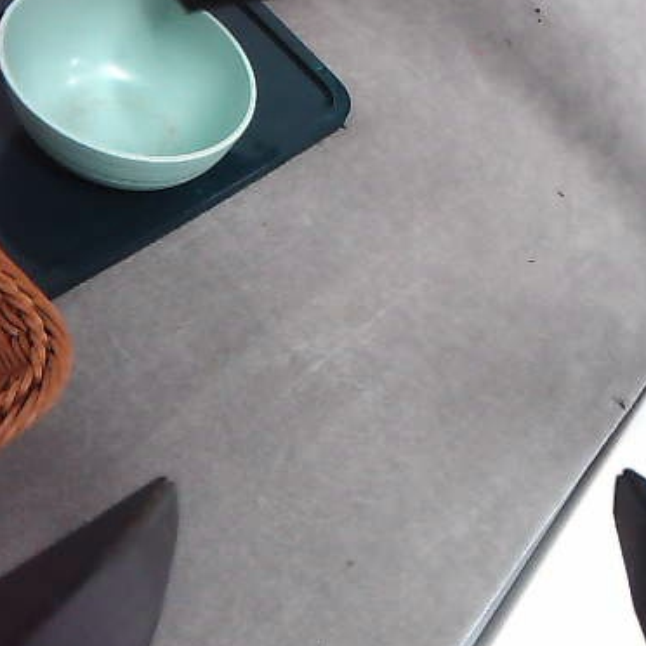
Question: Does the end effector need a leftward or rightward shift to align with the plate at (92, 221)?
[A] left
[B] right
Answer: A

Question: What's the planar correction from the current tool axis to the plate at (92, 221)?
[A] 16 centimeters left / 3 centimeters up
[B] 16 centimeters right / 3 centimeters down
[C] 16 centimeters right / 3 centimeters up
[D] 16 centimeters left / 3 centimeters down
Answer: D

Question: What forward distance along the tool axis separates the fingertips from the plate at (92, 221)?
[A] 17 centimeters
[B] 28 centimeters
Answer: B

